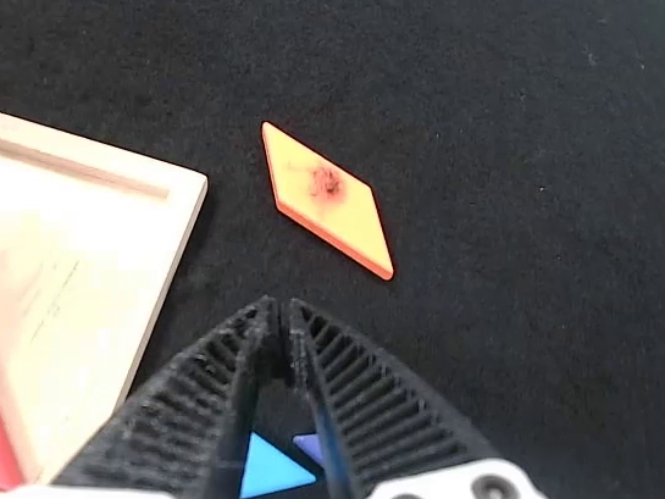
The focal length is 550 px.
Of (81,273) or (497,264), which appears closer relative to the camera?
(81,273)

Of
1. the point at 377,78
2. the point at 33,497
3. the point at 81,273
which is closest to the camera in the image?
the point at 33,497

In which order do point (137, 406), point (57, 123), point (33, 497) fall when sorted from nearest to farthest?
point (33, 497)
point (137, 406)
point (57, 123)

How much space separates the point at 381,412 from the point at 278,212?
118 millimetres

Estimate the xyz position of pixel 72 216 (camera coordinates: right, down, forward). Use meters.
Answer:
(-0.089, -0.011, 0.189)

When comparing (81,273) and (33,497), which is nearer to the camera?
(33,497)

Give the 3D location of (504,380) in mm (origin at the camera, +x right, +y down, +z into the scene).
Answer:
(59, 45, 193)

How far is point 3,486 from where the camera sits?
15.0cm

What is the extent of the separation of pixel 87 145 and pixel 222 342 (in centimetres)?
11.6

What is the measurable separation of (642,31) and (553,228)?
0.457 feet

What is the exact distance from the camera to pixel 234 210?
0.664 feet

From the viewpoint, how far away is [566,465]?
18.5 cm

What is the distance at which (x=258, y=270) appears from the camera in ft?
0.637

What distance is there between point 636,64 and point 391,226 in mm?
163

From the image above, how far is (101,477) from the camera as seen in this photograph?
8.2cm

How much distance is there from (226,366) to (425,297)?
0.105m

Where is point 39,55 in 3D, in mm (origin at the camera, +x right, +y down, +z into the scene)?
(-114, -76, 215)

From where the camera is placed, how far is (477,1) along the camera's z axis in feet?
0.893

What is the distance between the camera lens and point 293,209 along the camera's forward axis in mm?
199

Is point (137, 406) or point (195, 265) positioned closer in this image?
point (137, 406)

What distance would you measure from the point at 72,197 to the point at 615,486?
0.207 meters

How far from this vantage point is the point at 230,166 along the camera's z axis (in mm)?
209

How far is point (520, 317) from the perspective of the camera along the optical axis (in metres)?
0.204
